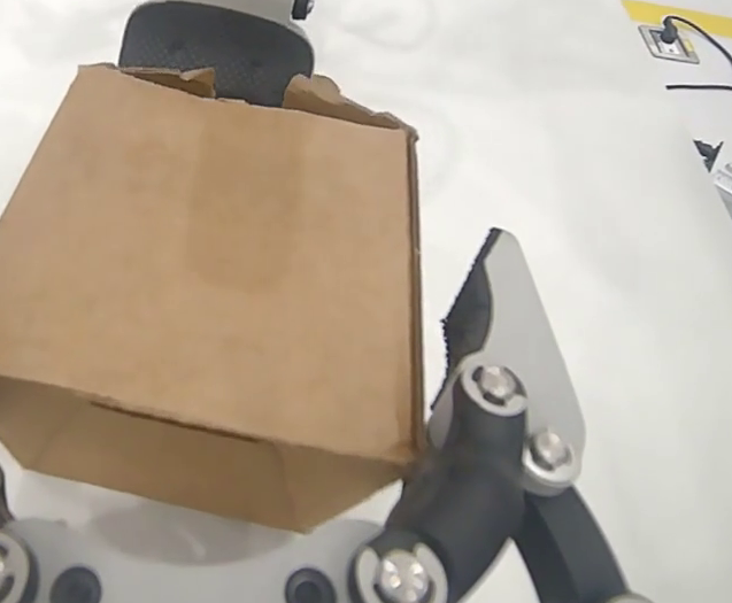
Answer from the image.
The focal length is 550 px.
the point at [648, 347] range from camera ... 231 mm.
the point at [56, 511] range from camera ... 140 mm.
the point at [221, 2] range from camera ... 147 mm.
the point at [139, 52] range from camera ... 142 mm.
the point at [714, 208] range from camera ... 284 mm.
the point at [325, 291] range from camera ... 97 mm.
